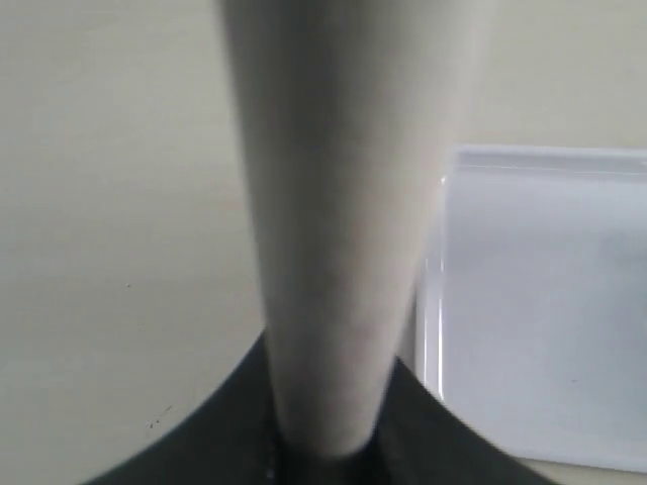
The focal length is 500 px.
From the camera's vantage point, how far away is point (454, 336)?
32.3 cm

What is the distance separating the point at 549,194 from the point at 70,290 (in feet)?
1.15

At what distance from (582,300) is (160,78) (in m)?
0.37

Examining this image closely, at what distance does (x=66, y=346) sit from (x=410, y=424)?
343mm

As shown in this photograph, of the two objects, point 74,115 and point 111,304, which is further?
point 74,115

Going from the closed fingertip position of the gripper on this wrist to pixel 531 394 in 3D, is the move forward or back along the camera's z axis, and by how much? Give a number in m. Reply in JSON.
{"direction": "forward", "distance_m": 0.186}

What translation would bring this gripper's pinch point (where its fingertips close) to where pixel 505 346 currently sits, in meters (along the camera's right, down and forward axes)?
(0.115, 0.048, 0.198)

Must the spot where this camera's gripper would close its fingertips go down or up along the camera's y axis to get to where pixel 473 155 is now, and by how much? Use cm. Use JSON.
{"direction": "up", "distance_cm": 7.9}

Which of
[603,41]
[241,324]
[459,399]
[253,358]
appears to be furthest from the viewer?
[603,41]

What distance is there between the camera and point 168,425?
0.32 m

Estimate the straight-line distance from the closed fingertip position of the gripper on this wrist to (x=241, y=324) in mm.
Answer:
234

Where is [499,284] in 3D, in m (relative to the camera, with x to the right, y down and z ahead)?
(0.118, 0.043, 0.332)

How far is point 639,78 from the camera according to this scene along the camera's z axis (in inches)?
14.89

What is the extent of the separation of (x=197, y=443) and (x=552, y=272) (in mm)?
314

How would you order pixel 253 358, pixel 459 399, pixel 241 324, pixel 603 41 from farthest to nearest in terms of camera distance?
pixel 603 41, pixel 241 324, pixel 459 399, pixel 253 358

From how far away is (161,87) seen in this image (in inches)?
16.72

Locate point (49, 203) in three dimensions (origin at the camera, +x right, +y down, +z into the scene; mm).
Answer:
(-214, -13, 395)

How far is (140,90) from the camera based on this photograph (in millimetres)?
426

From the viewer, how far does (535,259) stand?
0.34m

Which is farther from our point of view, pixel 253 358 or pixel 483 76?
pixel 483 76

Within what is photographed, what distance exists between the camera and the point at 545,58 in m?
0.39

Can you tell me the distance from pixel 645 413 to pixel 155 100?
0.41m

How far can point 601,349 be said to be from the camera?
1.019 ft

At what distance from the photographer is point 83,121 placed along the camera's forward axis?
1.377ft

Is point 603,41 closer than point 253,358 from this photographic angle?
No

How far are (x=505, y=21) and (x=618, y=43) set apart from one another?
0.09 metres

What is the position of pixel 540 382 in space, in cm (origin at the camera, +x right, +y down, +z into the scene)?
(13.4, 9.9, 30.7)
